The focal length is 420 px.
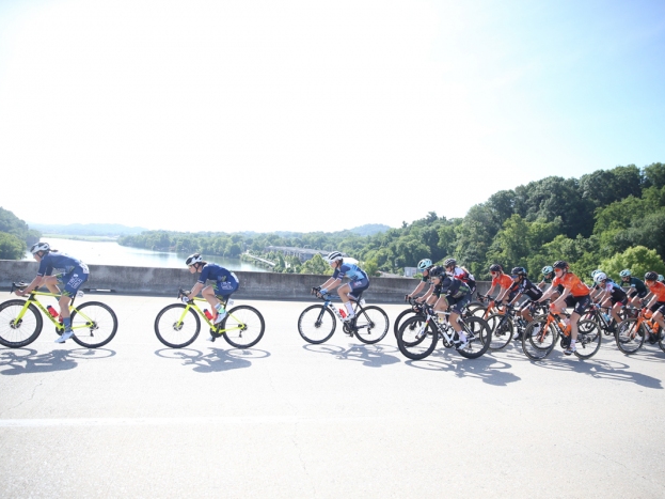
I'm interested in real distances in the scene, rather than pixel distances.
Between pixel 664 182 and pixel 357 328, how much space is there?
9377cm

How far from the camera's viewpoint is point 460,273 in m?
9.25

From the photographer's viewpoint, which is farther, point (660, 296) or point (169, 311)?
point (660, 296)

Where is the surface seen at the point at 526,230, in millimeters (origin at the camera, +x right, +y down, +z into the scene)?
(36226, -3592, 77959)

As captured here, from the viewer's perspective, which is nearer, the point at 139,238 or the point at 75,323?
the point at 75,323

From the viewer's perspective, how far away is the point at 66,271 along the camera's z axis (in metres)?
7.17

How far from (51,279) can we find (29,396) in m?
2.78

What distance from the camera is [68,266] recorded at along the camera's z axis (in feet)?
23.6

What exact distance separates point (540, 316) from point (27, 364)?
8.61 m

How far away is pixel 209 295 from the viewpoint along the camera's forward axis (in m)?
7.58

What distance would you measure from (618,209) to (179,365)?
262 ft

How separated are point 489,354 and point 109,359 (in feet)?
22.1

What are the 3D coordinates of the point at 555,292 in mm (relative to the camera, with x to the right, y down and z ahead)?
(4783, 914, 8950)

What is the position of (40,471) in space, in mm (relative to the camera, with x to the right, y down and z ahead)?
(-2326, 1766, 3421)

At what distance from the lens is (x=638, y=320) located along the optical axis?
898cm

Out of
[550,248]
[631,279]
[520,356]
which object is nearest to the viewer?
[520,356]

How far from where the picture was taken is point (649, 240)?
54878 millimetres

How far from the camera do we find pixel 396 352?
313 inches

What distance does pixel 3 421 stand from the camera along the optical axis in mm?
4220

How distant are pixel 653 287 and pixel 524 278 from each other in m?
2.89

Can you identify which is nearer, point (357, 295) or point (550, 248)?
point (357, 295)

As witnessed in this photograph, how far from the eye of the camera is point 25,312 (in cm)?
688

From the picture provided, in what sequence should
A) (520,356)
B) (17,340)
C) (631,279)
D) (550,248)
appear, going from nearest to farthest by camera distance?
(17,340)
(520,356)
(631,279)
(550,248)
